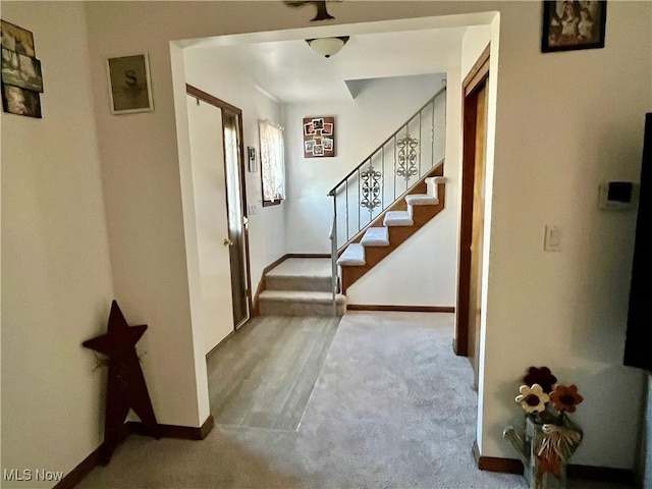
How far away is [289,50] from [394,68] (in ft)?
3.71

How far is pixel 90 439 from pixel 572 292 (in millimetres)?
2409

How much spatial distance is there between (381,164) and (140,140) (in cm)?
369

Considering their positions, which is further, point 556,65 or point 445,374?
point 445,374

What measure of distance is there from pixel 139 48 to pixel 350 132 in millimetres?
3590

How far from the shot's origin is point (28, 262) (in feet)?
5.23

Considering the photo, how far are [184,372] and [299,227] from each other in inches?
138

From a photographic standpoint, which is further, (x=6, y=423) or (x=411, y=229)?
(x=411, y=229)

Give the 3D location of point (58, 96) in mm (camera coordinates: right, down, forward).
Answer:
(-1224, -678, 1739)

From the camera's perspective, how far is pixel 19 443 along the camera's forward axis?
156cm

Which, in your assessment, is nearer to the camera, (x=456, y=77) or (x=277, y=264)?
(x=456, y=77)

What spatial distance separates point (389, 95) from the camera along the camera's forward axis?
16.3 ft

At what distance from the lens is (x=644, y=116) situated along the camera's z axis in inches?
59.2

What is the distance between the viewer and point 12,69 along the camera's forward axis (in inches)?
59.8

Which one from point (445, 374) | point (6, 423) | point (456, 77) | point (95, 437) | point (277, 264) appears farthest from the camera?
point (277, 264)

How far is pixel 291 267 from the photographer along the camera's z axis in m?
4.77

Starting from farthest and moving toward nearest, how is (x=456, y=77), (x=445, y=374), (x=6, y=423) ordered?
(x=456, y=77)
(x=445, y=374)
(x=6, y=423)

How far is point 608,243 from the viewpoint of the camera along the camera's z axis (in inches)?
63.0

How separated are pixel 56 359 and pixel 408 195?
3.80 metres

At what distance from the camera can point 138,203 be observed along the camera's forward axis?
1.97 m

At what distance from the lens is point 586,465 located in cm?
176

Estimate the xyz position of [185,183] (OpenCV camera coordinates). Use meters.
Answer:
(-0.72, -0.31, 1.96)

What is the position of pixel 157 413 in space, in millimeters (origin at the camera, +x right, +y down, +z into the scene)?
(-953, 953, 2148)
